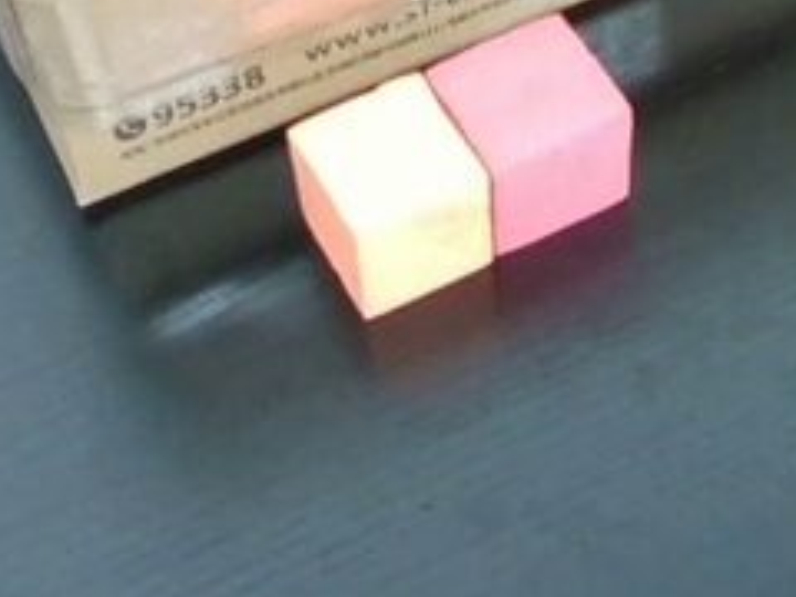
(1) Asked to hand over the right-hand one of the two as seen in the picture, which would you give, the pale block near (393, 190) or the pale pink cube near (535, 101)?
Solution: the pale pink cube
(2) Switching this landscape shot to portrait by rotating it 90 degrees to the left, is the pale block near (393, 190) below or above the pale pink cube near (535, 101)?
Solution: below
